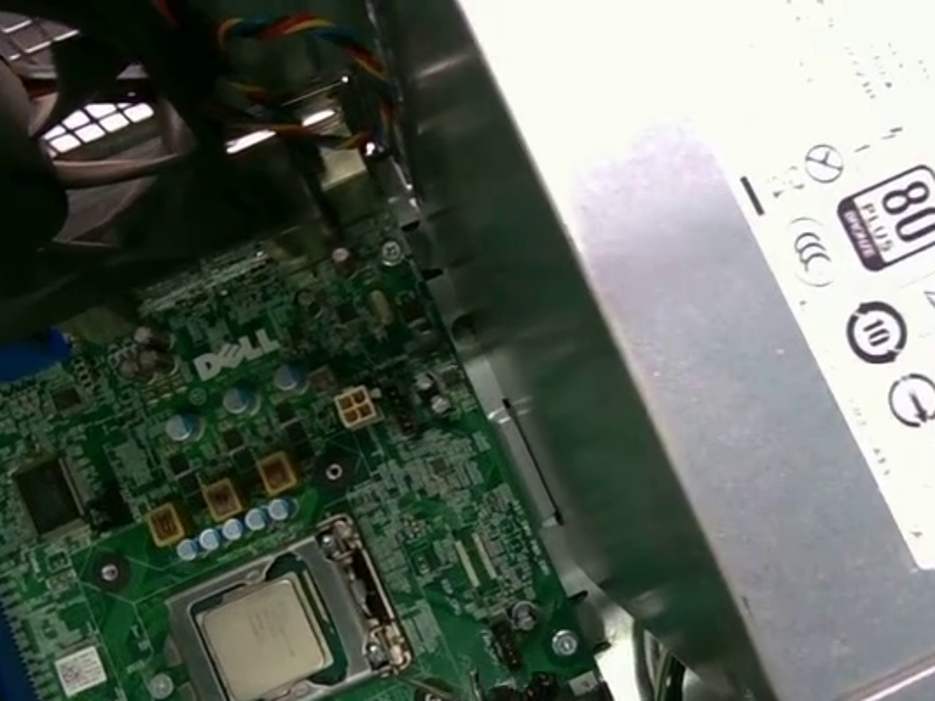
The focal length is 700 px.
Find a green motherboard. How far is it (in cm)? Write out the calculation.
Location: (266, 563)
Edges: (13, 631), (494, 438)
Size in pixels = sqrt((494 - 13)^2 + (631 - 438)^2) = 518 px
Real size ≈ 15.9 cm
Distance from the camera = focal length * real size / size in pixels = 700 * 15.9 / 518 = 21.5 cm
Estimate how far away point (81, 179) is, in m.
0.135
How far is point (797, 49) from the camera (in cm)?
7.6
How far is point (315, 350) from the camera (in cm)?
21.7
